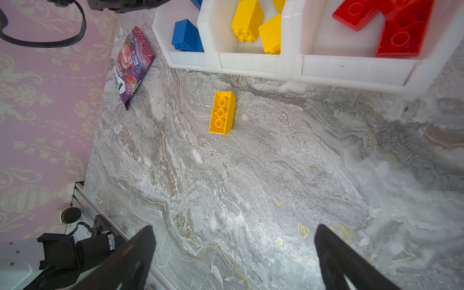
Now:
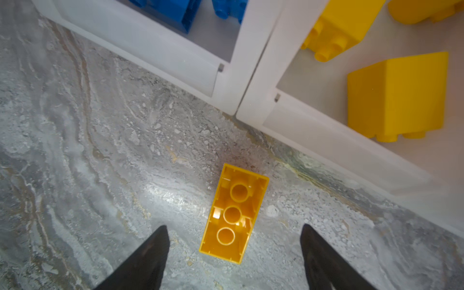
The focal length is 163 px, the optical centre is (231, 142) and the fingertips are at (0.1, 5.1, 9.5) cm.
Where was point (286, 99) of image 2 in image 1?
[221, 54]
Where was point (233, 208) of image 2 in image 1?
[220, 109]
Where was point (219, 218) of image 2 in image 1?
[215, 116]
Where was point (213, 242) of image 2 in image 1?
[214, 127]
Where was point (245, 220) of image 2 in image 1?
[224, 114]
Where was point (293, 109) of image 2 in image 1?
[227, 56]
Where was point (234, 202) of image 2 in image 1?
[220, 107]
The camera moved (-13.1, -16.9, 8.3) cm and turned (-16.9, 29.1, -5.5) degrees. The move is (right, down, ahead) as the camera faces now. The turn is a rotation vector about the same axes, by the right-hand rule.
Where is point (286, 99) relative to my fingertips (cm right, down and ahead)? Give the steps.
Match in image 1: (221, 54)
Lens distortion: small
Corrected for the turn = (221, 54) rotated by (16.9, -29.1, 5.5) degrees = (126, -58)
Shift in x = 126 − 286 = -160 px
Pixels from centre = 126 − 231 = -105 px
Depth = (focal length × move right − pixels from centre × move ahead) / shift = (163 × (-13.1) − (-105) × 8.3) / (-160) = (-2135.3 − (-871.5)) / (-160) = -1263.8 / (-160) = 7.9 cm
Right of the camera ≈ 2.7 cm
Down from the camera ≈ -1.9 cm
From the fingertips = (right, down, depth) − fingertips = (2.7, -1.9, 7.9) − (0.1, 5.1, 9.5) = (2.6, -7.0, -1.6) cm
If I closed now, would that point be between the fingertips? no
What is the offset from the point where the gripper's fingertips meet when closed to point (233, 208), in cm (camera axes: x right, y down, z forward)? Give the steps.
Match in image 1: (220, 109)
Lens distortion: small
Corrected for the turn = (220, 109) rotated by (16.9, -29.1, 5.5) degrees = (124, 34)
Shift in y = 34 − 208 = -174 px
Pixels from centre = 34 − 142 = -108 px
Depth = (focal length × move down − pixels from centre × move ahead) / shift = (163 × (-16.9) − (-108) × 8.3) / (-174) = (-2754.7 − (-896.4)) / (-174) = -1858.3 / (-174) = 10.7 cm
Right of the camera ≈ 0.1 cm
Down from the camera ≈ 4.0 cm
From the fingertips = (right, down, depth) − fingertips = (0.1, 4.0, 10.7) − (0.1, 5.1, 9.5) = (0.0, -1.1, 1.2) cm
If I closed now, would that point be between the fingertips? maybe
